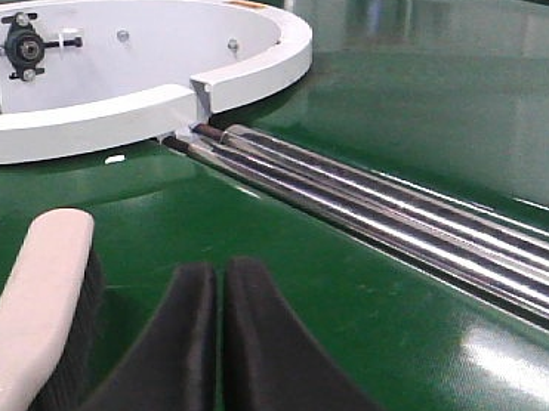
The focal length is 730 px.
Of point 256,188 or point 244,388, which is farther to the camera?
point 256,188

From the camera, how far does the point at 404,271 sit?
47.0cm

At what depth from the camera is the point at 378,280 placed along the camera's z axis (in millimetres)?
460

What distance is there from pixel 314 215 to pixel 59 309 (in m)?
0.287

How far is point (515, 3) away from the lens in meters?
1.233

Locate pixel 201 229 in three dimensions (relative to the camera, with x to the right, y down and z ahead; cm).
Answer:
(-5.1, 1.7, 52.0)

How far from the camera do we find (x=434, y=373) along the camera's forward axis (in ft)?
1.254

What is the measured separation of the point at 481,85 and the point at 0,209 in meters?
0.531

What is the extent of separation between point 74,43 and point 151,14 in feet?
0.432

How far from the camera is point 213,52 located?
1081 millimetres

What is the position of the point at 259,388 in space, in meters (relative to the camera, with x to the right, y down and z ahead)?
(-0.002, 0.020, 0.082)

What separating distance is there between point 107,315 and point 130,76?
2.542 feet

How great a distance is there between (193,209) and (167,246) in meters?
0.056

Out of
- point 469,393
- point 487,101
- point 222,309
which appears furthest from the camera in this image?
point 487,101

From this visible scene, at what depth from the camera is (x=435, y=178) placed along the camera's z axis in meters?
0.603

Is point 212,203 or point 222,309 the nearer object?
point 222,309

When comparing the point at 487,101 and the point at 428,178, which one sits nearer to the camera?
the point at 428,178

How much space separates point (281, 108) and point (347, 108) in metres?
0.067

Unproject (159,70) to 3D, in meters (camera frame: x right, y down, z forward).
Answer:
(-0.181, -0.213, 1.131)

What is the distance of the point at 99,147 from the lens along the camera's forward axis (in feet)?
2.092

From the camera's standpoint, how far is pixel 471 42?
0.995 meters

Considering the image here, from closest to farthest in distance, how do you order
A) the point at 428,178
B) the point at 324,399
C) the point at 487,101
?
1. the point at 324,399
2. the point at 428,178
3. the point at 487,101

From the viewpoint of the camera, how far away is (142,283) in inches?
18.05
